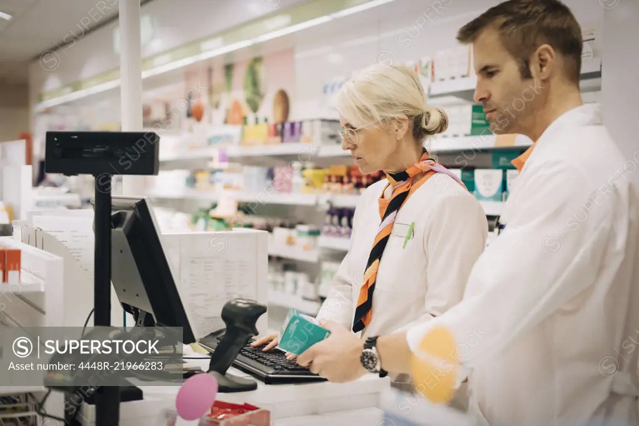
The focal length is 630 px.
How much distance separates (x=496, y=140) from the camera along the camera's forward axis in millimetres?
3389

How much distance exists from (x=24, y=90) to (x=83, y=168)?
43.5 ft

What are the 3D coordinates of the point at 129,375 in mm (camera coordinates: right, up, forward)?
(-520, -444, 1739)

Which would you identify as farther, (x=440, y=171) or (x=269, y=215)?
(x=269, y=215)

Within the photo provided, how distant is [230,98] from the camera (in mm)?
7383

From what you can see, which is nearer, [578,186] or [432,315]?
[578,186]

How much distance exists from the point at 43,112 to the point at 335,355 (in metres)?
12.2

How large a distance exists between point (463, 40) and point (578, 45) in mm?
297

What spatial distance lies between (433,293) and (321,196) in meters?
3.07

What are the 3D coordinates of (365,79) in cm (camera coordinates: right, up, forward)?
(15, 44, 210)

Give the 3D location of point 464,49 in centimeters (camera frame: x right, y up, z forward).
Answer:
(80, 90, 351)

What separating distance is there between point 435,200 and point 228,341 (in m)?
0.77

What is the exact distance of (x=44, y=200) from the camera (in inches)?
220

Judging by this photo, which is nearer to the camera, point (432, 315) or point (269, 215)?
point (432, 315)

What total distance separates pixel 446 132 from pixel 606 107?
103cm

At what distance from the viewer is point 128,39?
2828 mm

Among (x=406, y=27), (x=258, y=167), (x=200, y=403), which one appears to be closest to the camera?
(x=200, y=403)

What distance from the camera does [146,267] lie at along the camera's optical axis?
158cm

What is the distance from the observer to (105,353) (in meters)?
1.37

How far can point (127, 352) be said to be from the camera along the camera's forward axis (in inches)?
61.6

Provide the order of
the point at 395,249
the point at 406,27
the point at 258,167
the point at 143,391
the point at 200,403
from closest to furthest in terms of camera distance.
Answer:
the point at 200,403 < the point at 143,391 < the point at 395,249 < the point at 406,27 < the point at 258,167

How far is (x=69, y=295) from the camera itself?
2201mm

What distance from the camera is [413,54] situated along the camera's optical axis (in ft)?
15.5
